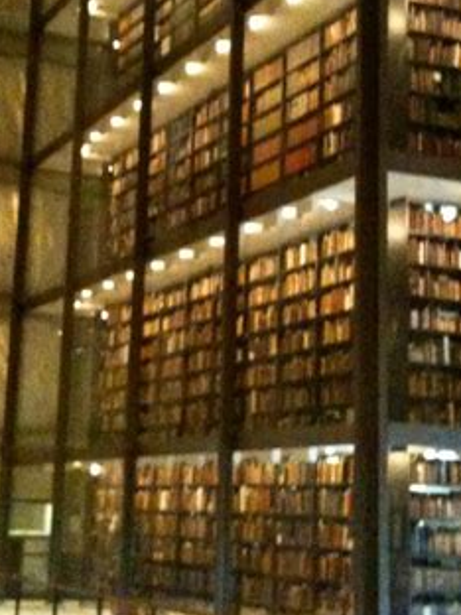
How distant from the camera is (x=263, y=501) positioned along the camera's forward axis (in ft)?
34.6

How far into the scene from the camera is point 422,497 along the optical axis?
880 cm

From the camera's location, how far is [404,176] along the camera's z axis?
854 cm

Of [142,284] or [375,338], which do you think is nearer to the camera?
[375,338]

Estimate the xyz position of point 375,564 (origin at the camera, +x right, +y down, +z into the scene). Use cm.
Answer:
(88, 156, 798)

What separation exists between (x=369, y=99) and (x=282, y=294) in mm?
2468

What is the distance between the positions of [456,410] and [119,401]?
5682 millimetres

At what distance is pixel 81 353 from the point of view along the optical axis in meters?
14.5

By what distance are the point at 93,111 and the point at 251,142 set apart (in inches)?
154

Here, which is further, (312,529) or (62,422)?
(62,422)

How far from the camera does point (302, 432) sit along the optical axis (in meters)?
9.04

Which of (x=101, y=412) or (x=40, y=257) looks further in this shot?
(x=40, y=257)

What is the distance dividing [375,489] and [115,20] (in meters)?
8.55

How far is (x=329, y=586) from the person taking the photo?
9252 mm

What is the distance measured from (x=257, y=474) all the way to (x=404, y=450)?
2.52m

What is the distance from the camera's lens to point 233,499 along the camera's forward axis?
33.3ft

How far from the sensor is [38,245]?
16.8 m

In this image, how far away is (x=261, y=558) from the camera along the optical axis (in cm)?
1018

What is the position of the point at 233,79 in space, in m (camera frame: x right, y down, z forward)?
(0.02, -1.85, 10.31)

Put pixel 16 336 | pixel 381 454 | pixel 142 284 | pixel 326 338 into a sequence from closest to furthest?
pixel 381 454
pixel 326 338
pixel 142 284
pixel 16 336

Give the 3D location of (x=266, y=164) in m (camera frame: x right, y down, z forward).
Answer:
(0.30, -1.16, 10.39)

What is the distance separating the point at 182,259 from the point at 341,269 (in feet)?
8.62

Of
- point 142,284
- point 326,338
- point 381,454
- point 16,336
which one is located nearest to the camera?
point 381,454
